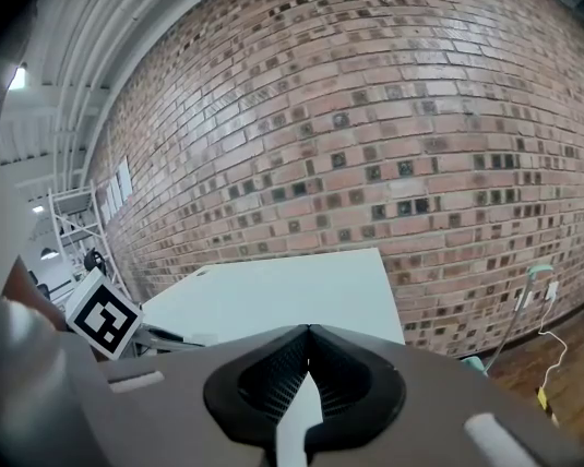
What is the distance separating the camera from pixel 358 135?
429 mm

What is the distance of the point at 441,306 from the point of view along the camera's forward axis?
44.6cm

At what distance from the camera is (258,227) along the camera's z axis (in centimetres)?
63.6

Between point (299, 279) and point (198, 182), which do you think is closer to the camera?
point (299, 279)

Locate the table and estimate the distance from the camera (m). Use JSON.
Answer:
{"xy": [285, 292], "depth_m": 0.380}

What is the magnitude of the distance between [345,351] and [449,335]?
0.859 metres

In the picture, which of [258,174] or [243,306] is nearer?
[243,306]

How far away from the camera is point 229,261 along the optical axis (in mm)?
742

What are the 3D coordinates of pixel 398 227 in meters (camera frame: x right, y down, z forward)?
(0.335, -0.023, 0.453)

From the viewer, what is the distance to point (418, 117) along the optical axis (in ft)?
1.134

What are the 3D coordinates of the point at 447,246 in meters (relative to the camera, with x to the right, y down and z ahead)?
(0.505, 0.035, 0.401)

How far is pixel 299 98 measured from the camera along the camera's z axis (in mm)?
455

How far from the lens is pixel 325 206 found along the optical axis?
52.3 cm

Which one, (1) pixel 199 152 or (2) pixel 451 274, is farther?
(1) pixel 199 152

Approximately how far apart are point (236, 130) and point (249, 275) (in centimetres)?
53.4

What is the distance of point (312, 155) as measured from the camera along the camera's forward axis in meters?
0.494

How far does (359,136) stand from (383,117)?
0.097 metres

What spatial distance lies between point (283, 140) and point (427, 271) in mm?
665
